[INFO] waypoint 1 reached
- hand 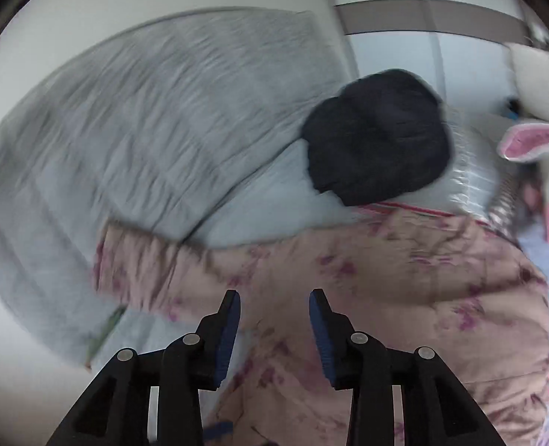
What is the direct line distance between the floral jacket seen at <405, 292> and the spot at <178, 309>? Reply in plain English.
About 47.0 centimetres.
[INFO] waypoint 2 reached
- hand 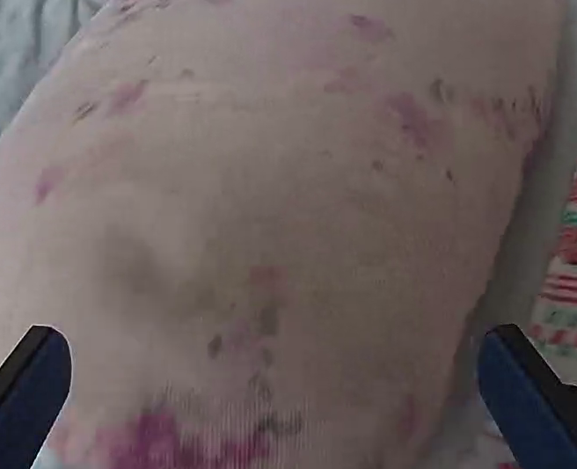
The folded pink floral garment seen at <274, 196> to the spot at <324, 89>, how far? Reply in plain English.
roughly 3.9 centimetres
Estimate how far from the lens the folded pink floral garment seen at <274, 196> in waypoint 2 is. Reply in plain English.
I'd estimate 14.5 centimetres.
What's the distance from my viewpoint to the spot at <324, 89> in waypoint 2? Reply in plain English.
Roughly 16.0 centimetres.
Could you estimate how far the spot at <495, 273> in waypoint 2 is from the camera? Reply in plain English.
About 22.8 centimetres.
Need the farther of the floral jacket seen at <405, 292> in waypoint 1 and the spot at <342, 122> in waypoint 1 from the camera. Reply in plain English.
It would be the spot at <342, 122> in waypoint 1.
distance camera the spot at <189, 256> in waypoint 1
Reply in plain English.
The depth is 53.3 centimetres.
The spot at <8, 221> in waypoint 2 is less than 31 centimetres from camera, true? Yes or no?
Yes.
